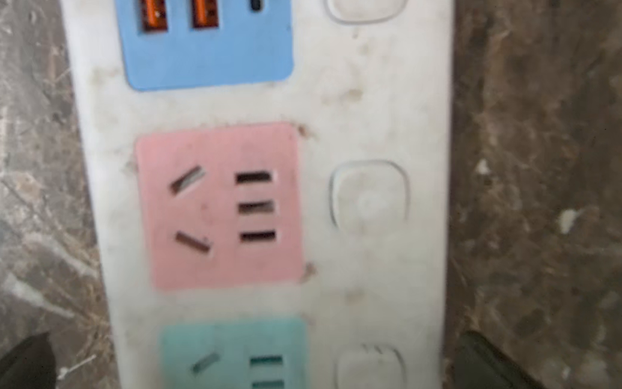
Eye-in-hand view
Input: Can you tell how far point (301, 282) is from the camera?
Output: 3.7 in from the camera.
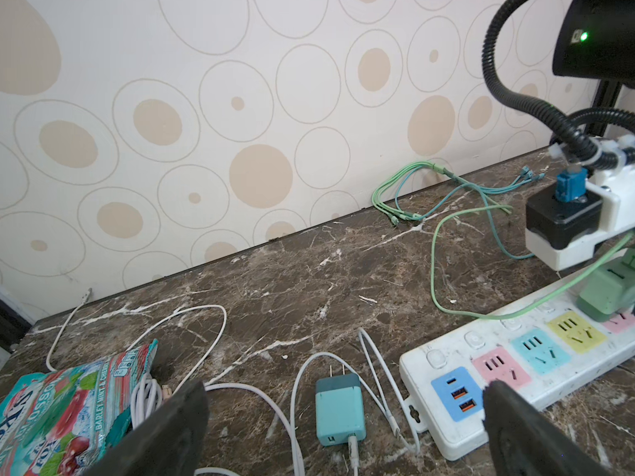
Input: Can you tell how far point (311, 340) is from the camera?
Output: 12.9 in from the camera.
